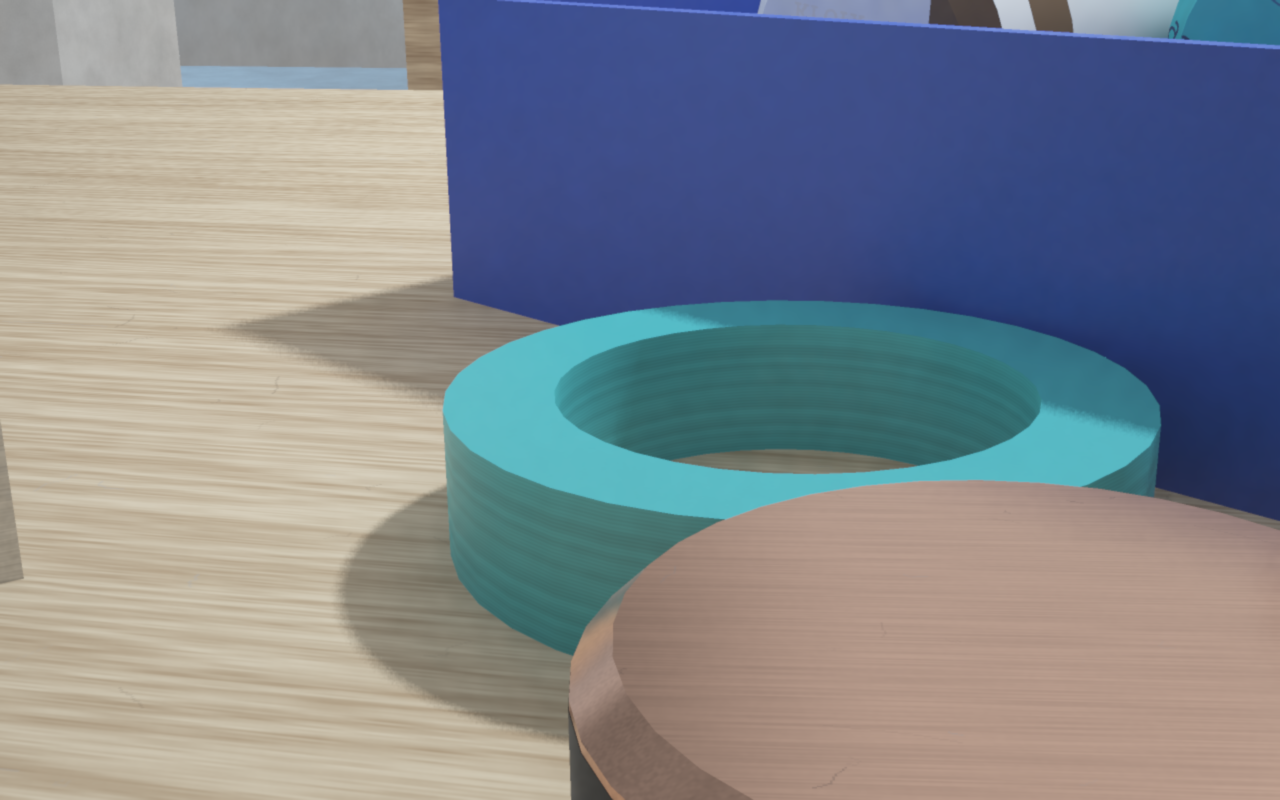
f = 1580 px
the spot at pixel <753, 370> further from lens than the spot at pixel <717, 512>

yes

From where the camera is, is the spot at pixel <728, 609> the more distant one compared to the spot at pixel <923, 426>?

no

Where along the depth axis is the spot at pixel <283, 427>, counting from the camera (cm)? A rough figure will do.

Approximately 31cm.

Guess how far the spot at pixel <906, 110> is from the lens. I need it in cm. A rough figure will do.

Approximately 29cm.

